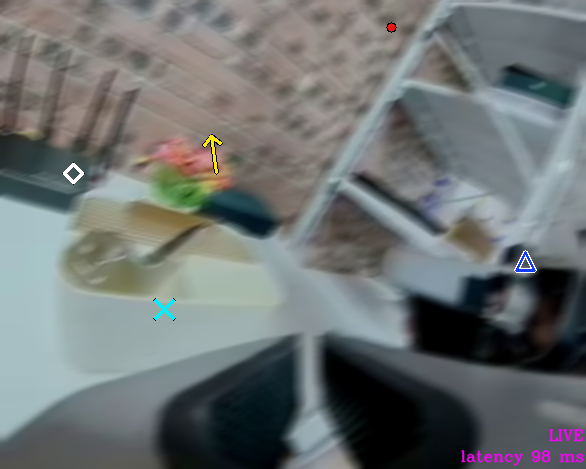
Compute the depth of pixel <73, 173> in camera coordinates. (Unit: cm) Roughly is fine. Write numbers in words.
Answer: thirty-five centimetres
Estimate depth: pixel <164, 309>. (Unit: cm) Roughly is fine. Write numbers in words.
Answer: eighteen centimetres
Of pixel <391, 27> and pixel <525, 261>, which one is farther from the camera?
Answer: pixel <391, 27>
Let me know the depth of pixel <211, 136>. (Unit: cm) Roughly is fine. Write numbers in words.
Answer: sixty-one centimetres
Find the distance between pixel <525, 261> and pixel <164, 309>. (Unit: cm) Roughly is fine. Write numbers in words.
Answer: twenty-eight centimetres
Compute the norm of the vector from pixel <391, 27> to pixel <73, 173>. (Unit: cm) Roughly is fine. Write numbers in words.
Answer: ninety-seven centimetres
